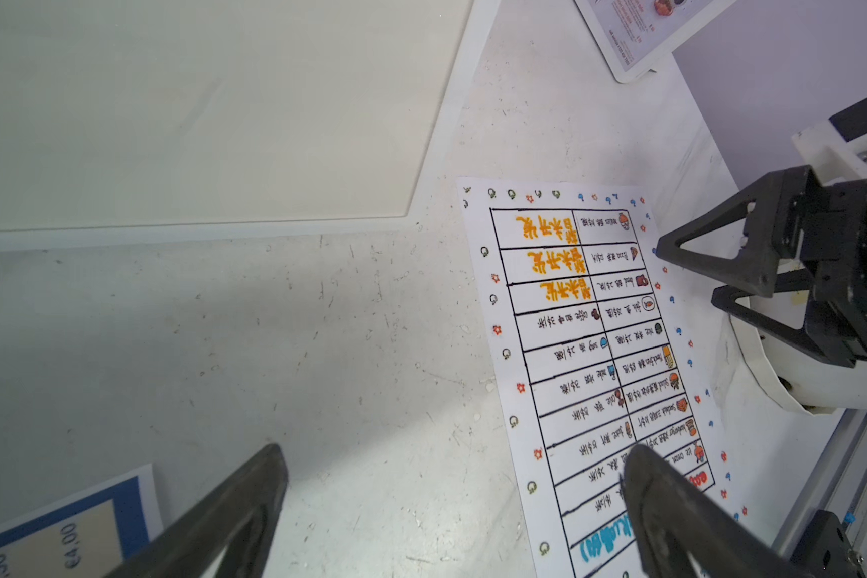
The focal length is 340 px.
| remaining fingertip advance to the small photo menu located at (x=640, y=17) (centimetres) | 34.8 |
| in-plane offset from the gripper axis to the dark-bordered menu located at (x=66, y=529) (centimetres; positive means right and up) | -14.1, -4.3 |
| Wrist camera up/down from the gripper axis toward the small photo menu located at (x=640, y=17) | up |
